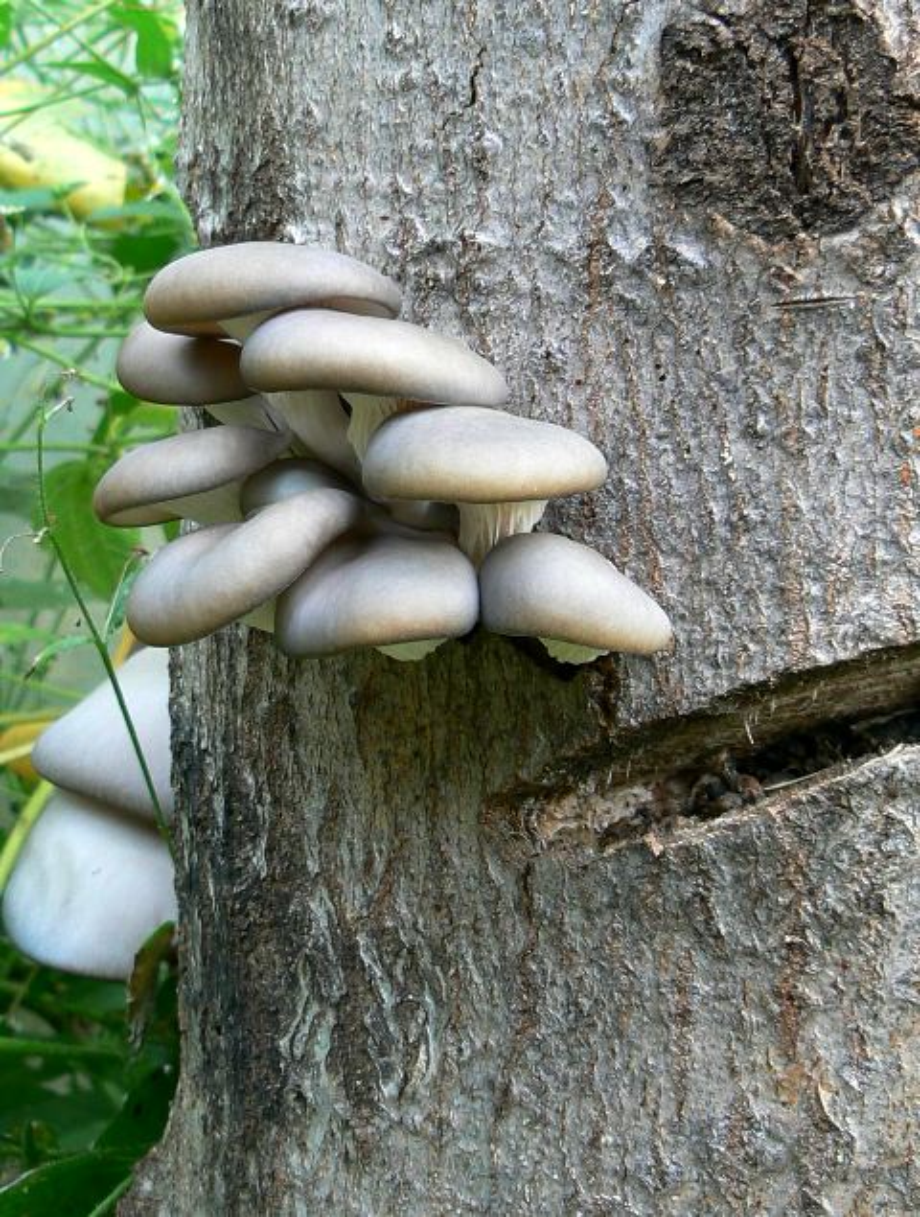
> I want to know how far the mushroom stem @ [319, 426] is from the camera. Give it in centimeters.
about 46.8 cm
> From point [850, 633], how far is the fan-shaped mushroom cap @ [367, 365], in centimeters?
about 14.7 cm
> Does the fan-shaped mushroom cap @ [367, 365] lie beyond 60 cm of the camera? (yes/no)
no
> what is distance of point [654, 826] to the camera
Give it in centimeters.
about 46.6 cm
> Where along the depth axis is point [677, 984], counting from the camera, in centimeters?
about 45.6 cm
